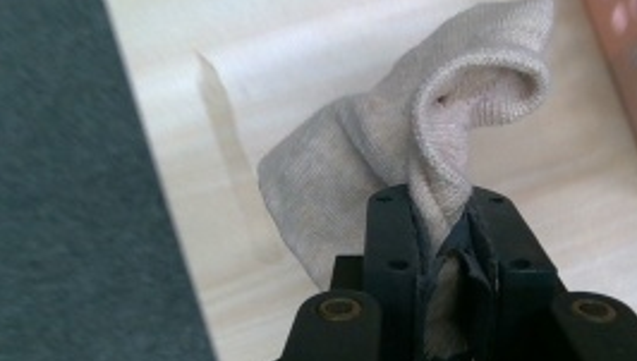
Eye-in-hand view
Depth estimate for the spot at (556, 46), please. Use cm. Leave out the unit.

20.9

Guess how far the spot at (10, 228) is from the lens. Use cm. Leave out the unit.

91.4

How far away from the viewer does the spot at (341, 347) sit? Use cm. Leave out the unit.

6.5

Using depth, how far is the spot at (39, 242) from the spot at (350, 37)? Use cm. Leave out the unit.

84.5

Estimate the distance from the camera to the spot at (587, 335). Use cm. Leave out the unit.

6.3

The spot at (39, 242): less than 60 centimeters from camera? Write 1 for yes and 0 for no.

0

